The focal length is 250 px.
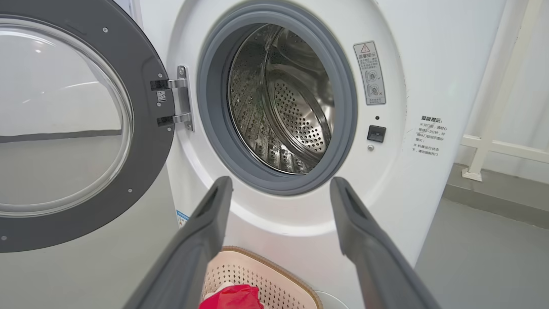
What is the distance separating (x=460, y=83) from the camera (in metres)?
0.269

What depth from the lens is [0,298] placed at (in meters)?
0.558

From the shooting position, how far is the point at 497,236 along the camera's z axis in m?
0.840

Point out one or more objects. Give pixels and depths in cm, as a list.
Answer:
- drum (284, 103): 84.0 cm
- white railing (510, 64): 88.8 cm

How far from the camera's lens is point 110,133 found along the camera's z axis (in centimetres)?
44.9

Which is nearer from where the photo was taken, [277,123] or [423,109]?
[423,109]

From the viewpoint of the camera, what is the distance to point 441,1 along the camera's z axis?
0.842 feet

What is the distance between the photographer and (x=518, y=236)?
0.844 m

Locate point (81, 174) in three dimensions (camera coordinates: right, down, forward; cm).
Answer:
(-35.0, 3.6, 43.7)

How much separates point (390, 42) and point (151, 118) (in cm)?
44.1

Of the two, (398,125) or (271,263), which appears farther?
(271,263)

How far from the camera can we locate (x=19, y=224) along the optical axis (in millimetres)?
392

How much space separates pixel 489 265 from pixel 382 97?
29.92 inches

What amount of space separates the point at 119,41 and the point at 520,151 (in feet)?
4.505

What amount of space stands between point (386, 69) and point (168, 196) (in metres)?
0.954

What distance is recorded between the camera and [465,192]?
0.987 metres

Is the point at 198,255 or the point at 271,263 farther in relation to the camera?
the point at 271,263

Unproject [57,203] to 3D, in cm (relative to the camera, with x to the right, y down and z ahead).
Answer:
(-38.6, 8.8, 42.4)
